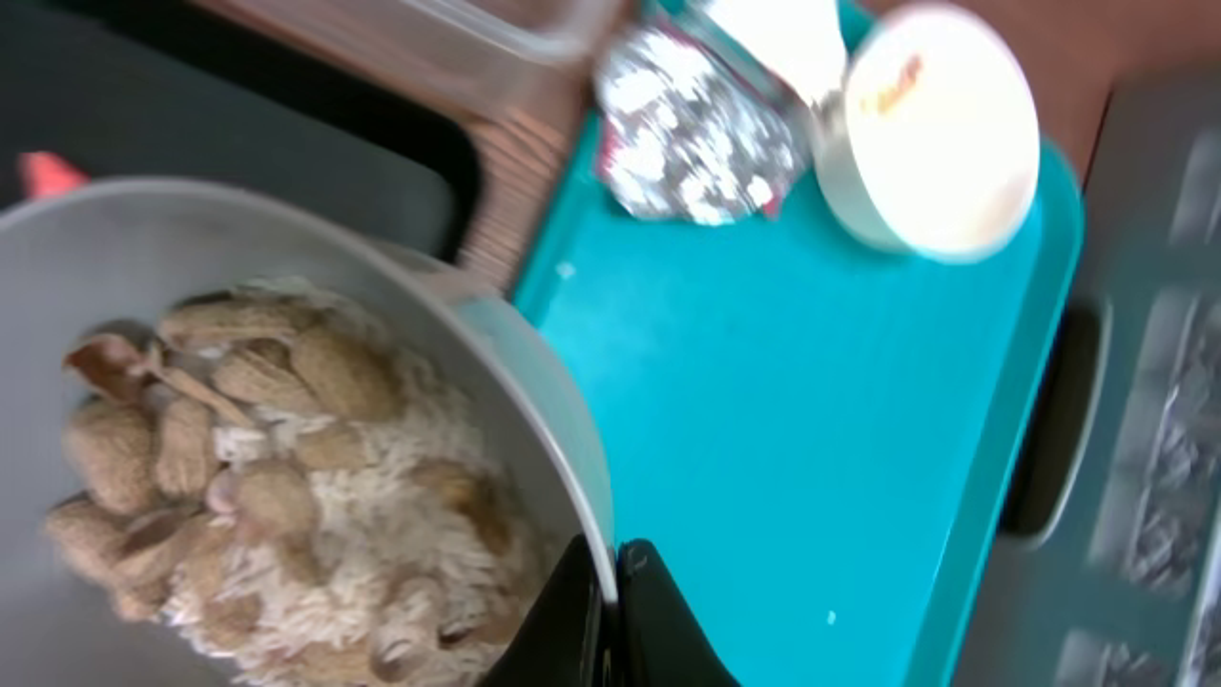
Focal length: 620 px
The true width of the foil wrapper at (706,153) is 0.10m.
Of the pair the foil wrapper at (706,153) and the teal tray at (807,371), the one farther out is the teal tray.
